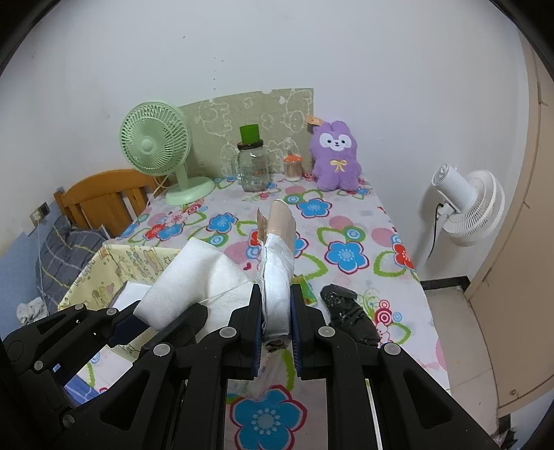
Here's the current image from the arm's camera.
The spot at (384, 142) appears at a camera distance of 58.9 centimeters.
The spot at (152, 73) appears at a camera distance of 48.0 centimeters.
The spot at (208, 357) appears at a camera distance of 6.4 centimeters.
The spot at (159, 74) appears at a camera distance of 48.6 centimeters.
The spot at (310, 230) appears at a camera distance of 43.6 centimeters.
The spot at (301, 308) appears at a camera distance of 9.4 centimeters.
